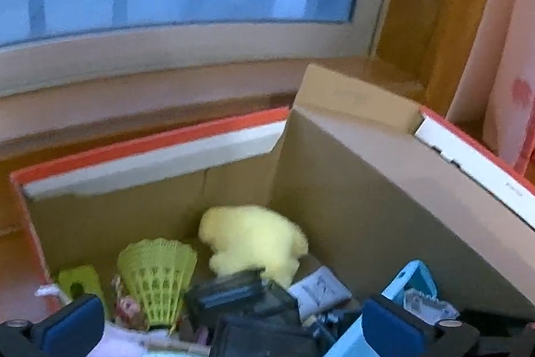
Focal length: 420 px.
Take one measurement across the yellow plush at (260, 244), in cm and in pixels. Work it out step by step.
True size ≈ 9.8 cm
Edge pixels: (198, 235), (306, 252)
Size in the image = √((306 − 198)² + (252 − 235)²) = 109 px
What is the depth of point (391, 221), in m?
0.308
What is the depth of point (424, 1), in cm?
49.8
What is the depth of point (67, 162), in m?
0.273
